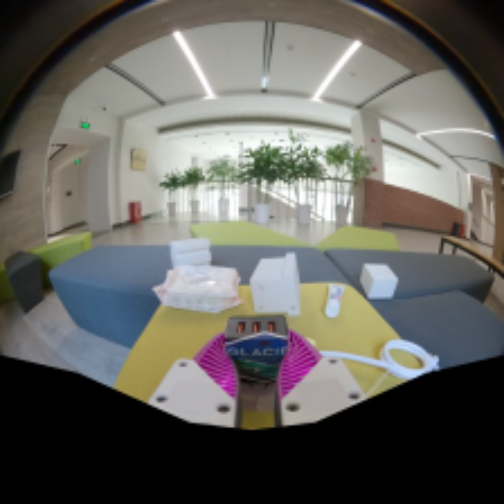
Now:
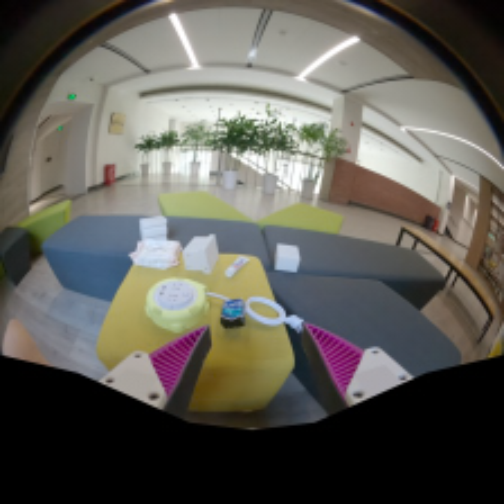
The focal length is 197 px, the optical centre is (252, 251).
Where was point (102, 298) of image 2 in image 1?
[122, 344]
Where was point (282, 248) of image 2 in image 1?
[372, 269]
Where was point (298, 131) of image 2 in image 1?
[324, 155]
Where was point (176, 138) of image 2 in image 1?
[201, 175]
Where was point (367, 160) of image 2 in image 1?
[392, 178]
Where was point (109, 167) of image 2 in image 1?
[134, 205]
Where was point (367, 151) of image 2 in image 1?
[389, 169]
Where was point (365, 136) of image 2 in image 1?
[385, 152]
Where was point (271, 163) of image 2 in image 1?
[301, 193]
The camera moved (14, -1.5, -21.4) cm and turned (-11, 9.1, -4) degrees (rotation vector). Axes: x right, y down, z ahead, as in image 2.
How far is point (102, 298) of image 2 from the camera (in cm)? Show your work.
Match in image 1: (122, 344)
Lens distortion: too large to triangulate
Estimated depth: about 80.1 cm
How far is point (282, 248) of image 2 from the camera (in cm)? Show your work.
Match in image 1: (372, 269)
Lens distortion: too large to triangulate
Estimated depth: about 73.0 cm
